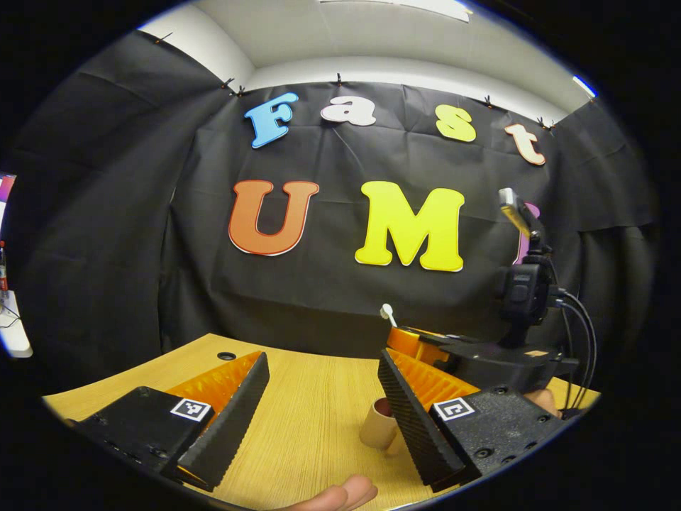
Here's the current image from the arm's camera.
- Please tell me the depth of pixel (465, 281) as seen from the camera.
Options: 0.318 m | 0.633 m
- 0.633 m
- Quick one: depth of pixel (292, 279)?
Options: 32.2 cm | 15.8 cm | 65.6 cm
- 65.6 cm
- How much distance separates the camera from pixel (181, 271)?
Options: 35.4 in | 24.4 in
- 24.4 in
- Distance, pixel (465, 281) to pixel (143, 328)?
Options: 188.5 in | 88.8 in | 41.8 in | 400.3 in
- 41.8 in
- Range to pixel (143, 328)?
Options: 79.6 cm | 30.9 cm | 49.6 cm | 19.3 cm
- 49.6 cm
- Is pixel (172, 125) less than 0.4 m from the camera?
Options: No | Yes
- No
